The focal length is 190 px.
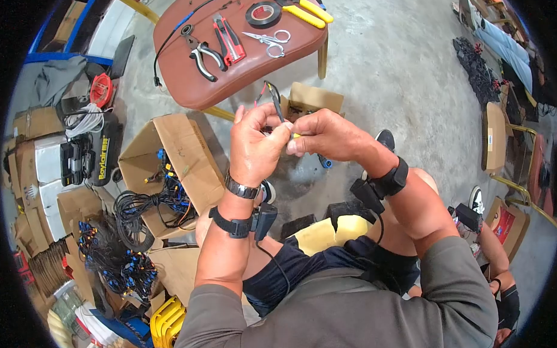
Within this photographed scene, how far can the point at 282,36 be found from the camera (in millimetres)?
273

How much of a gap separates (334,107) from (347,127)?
0.420 metres

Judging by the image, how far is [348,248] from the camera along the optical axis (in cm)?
46.6

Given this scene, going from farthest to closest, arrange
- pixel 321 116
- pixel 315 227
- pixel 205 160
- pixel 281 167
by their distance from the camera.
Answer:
pixel 281 167, pixel 205 160, pixel 315 227, pixel 321 116

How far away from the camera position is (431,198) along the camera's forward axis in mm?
214

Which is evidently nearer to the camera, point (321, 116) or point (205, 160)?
point (321, 116)

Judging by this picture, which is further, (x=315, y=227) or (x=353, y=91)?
(x=353, y=91)

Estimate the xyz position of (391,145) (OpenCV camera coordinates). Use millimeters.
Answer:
(479, -123, 672)

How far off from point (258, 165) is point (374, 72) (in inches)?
28.45

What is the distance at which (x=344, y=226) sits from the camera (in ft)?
1.743

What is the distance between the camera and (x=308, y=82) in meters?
0.690

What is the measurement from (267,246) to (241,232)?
158 millimetres

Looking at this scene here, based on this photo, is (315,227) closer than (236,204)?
No

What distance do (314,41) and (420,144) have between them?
734mm

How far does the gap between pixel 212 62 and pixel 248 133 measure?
0.205m

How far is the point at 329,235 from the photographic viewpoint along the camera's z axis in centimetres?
53.4

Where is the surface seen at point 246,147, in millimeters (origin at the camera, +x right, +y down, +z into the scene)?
(-42, -35, 242)

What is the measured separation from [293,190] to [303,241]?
0.951 ft

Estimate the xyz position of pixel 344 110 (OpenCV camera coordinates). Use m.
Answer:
(0.272, -0.265, 0.700)

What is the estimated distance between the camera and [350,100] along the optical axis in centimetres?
68.8

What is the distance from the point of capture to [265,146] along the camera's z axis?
24.9cm

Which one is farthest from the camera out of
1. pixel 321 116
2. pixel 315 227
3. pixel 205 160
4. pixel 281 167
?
pixel 281 167

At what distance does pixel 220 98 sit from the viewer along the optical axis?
0.357 meters
